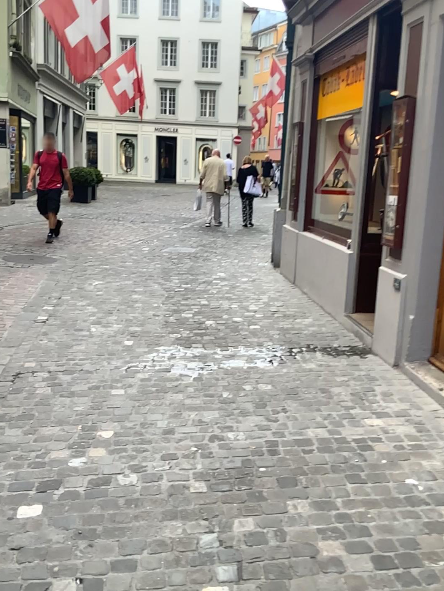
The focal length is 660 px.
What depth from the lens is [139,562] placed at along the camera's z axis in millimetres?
2380

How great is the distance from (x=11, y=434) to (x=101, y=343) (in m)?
1.57

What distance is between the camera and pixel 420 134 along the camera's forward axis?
169 inches

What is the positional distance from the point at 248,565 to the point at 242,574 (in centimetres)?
6

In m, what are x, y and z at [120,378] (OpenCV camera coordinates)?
(-0.65, 0.53, 4.29)

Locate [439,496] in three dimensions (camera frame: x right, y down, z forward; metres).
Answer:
(0.94, 0.87, 2.82)

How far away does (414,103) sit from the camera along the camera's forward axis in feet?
14.5

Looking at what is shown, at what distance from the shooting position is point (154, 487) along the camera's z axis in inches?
115

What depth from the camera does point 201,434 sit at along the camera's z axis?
3.49m

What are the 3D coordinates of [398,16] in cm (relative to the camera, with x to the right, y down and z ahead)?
(127, -200, 474)

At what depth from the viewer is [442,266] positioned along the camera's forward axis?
14.4ft

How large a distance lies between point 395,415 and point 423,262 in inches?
46.7

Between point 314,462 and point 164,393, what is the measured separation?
121 cm

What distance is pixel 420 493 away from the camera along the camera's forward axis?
2849 millimetres

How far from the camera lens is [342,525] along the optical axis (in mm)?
2609

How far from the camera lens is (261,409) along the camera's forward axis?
12.6 ft
